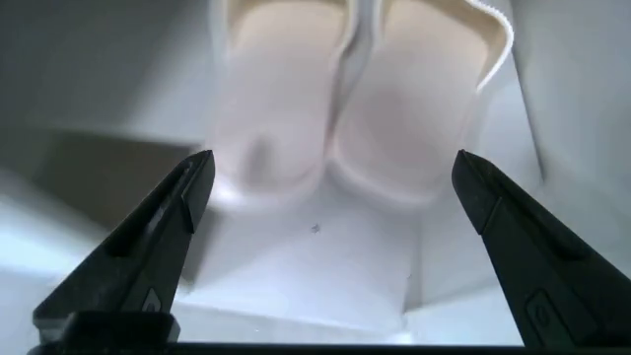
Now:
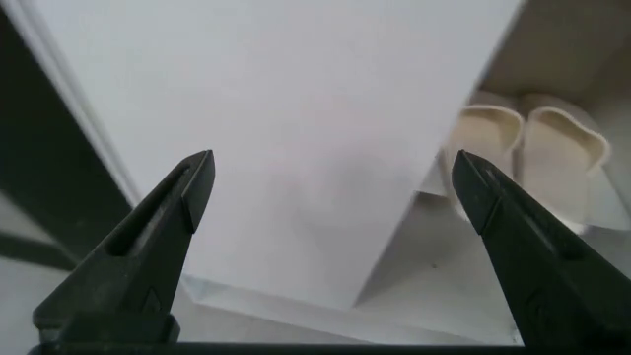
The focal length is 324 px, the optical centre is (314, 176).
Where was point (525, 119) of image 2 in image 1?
out of view
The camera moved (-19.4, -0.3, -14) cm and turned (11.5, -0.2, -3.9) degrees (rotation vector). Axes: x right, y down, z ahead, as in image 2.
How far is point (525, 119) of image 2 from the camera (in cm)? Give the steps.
Match in image 1: out of view, so can't triangulate
Depth by eye: about 37.4 cm
